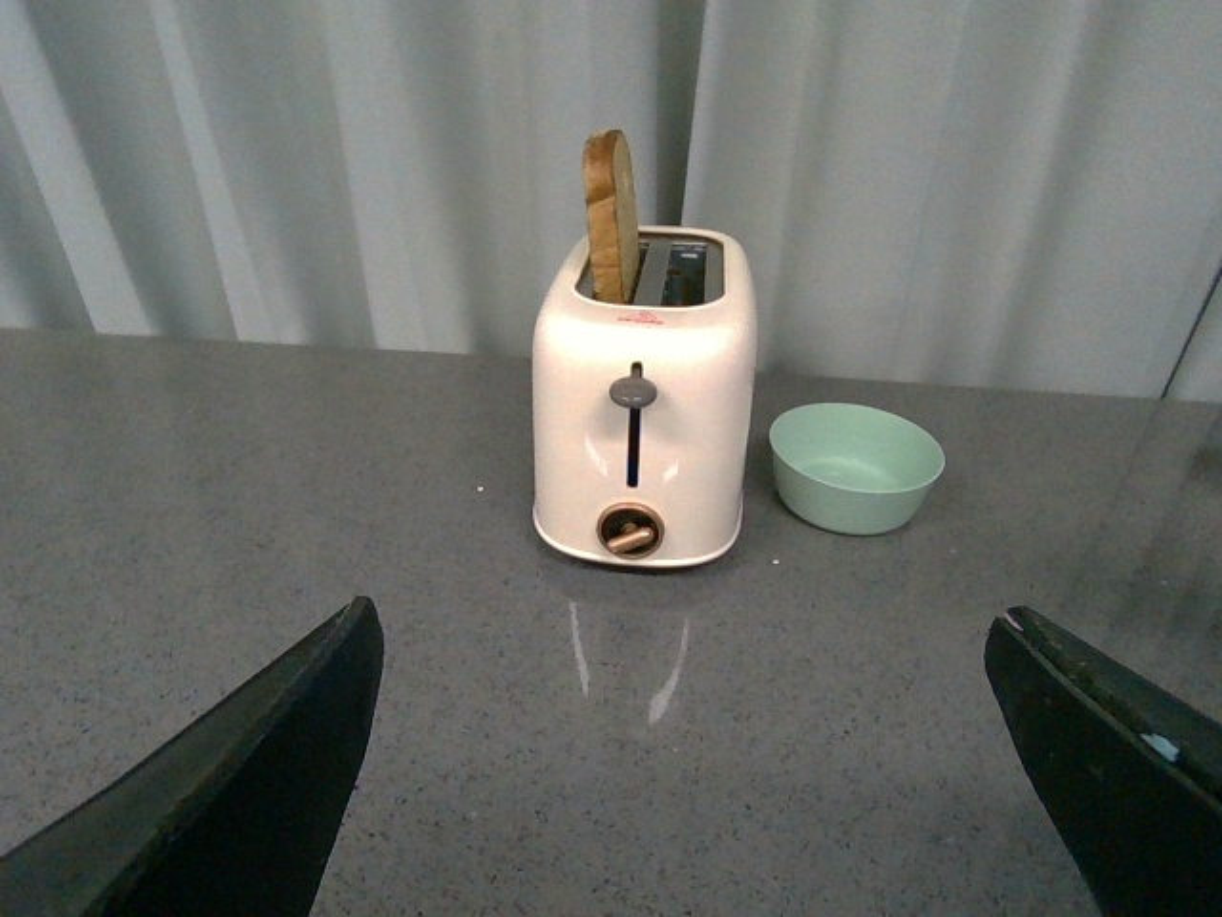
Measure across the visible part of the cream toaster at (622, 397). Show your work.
True size: about 12.1 cm
Edge pixels: (533, 397), (751, 397)
Size in pixels = 751 - 533 = 218 px
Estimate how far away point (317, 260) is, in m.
0.749
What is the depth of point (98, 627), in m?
0.434
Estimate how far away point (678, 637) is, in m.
0.432
